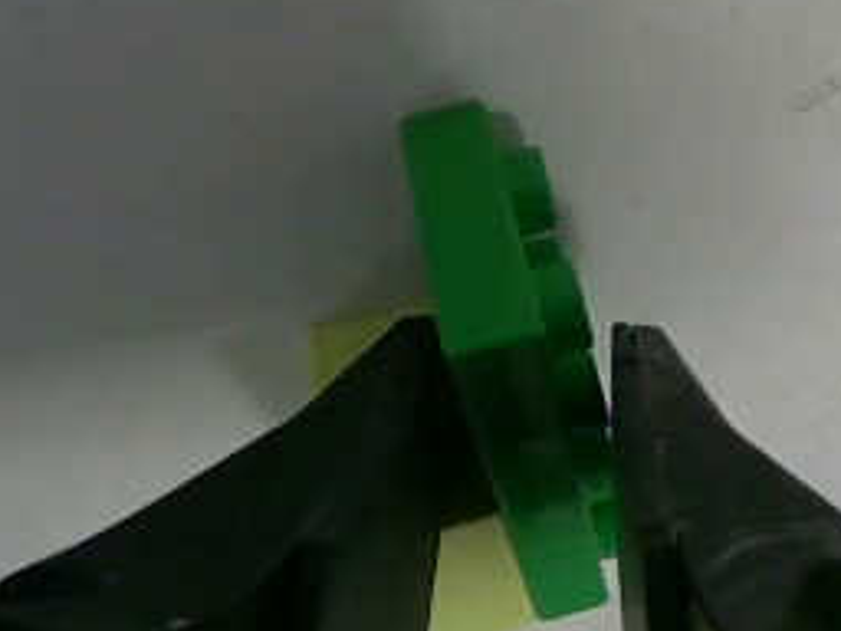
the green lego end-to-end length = 5.8 centimetres
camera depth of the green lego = 12.4 centimetres
